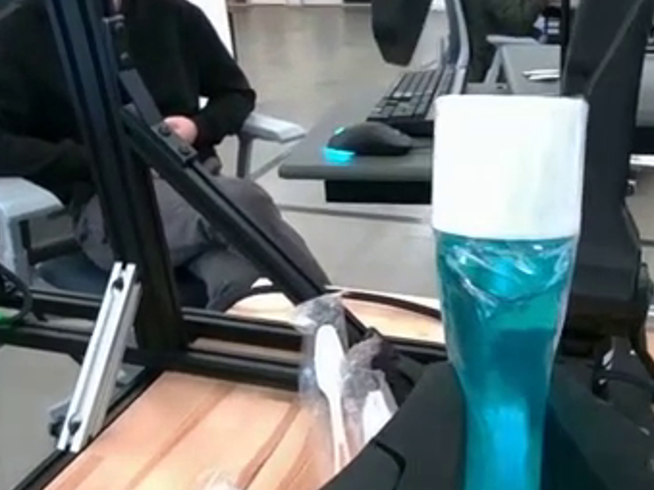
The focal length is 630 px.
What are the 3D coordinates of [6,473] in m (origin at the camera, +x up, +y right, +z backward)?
(-0.558, -0.763, -1.633)

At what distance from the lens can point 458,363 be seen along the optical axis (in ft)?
0.295

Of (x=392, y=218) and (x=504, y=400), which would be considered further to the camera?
(x=392, y=218)

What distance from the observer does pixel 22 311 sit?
26.78 inches

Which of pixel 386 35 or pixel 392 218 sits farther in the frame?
pixel 392 218

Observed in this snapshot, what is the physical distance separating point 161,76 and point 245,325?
3.282 ft

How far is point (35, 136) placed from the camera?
137.8cm

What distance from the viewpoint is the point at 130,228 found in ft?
1.758

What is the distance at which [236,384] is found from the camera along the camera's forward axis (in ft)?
1.861

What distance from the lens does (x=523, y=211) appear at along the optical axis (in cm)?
8.3

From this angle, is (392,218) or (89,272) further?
(392,218)

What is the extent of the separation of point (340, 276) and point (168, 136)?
1951 mm

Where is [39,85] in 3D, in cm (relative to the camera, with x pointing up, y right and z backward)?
(30.7, -54.9, -135.5)

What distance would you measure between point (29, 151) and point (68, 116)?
0.328 ft

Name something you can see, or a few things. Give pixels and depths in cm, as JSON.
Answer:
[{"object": "white cap", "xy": [510, 163], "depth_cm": 8.2}, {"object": "teal toothpaste tube", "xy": [500, 301], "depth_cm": 8.4}]

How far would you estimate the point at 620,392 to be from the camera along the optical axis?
1.444 ft

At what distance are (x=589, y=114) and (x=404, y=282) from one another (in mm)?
2006

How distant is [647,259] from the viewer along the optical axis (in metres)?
2.305
